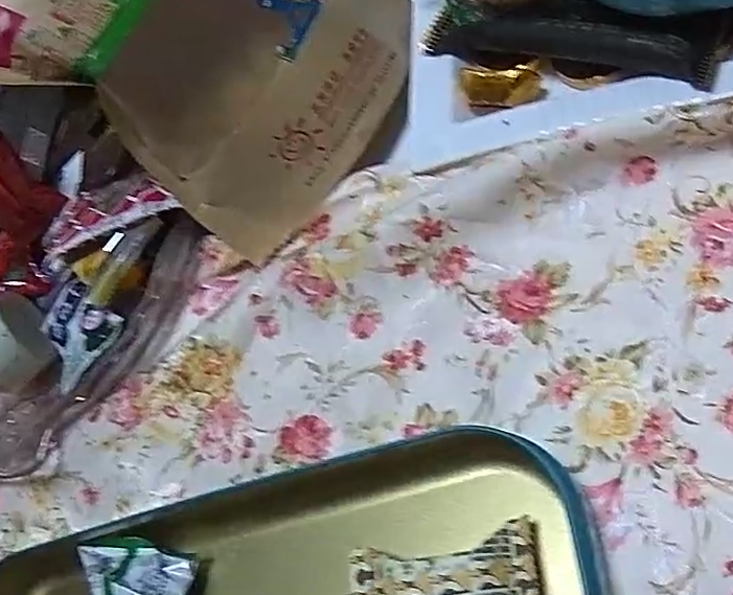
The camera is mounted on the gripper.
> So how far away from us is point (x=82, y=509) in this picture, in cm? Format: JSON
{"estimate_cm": 36.4}
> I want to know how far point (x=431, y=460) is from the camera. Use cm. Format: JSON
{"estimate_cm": 27.4}
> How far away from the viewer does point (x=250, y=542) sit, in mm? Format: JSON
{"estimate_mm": 307}
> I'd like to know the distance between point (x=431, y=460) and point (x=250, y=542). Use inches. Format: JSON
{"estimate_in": 3.5}
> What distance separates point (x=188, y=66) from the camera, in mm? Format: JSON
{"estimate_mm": 319}
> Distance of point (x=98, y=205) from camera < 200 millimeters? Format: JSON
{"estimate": false}
